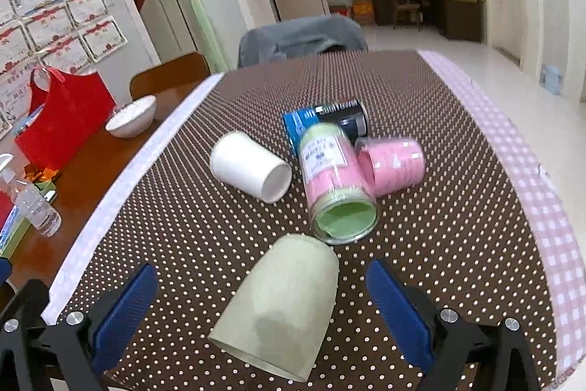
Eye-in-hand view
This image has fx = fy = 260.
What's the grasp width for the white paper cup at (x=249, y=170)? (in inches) Looks like 2.3 in.
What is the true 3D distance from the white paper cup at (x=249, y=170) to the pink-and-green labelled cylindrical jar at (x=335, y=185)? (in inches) Best guess: 4.3 in.
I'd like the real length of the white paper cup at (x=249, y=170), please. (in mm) Approximately 107 mm.
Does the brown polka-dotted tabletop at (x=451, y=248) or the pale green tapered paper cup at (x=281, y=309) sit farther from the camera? The brown polka-dotted tabletop is further away.
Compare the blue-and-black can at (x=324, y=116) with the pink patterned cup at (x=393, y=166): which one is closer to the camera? The pink patterned cup.
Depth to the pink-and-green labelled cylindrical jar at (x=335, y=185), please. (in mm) About 230 mm from the camera.
